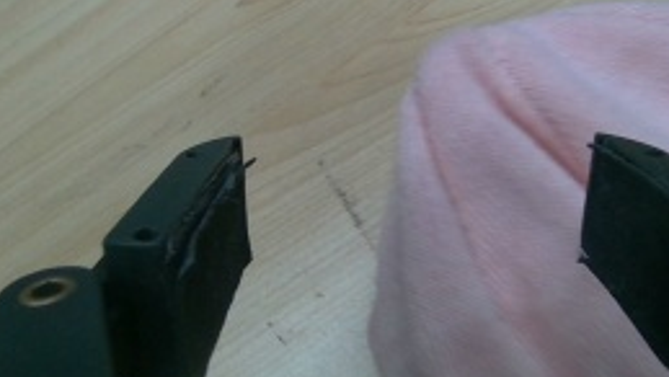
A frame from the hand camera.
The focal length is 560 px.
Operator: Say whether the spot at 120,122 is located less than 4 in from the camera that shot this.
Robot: nope
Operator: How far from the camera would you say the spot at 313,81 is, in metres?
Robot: It's about 0.214 m away.
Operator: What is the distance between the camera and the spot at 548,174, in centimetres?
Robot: Estimated at 18.3 cm.
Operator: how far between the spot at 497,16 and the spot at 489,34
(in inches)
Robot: They're about 0.3 in apart.
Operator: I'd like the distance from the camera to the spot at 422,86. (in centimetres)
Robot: Estimated at 20.3 cm.
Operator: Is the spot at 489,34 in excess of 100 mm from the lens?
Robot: yep
